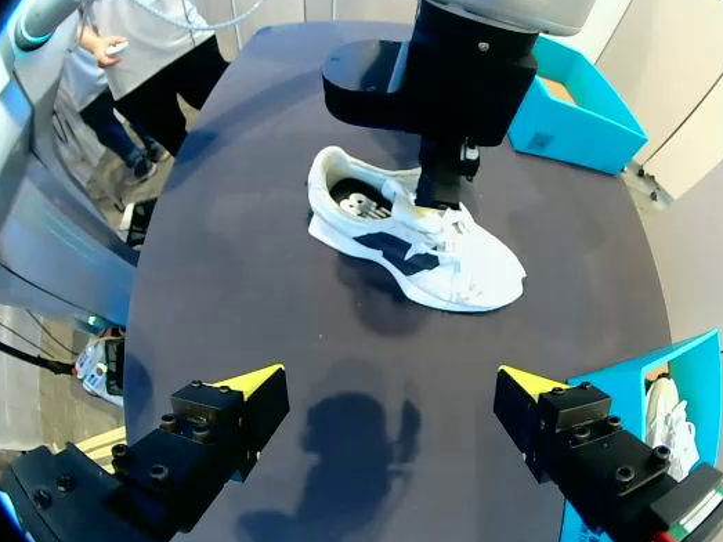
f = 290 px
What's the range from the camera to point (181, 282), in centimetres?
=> approx. 36.2 centimetres
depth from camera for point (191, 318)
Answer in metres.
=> approx. 0.345 metres
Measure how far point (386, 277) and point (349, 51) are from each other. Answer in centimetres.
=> approx. 26.9 centimetres
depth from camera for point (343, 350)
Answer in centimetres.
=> approx. 33.5 centimetres
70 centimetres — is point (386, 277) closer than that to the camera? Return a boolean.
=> true
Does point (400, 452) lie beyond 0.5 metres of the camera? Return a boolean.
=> false
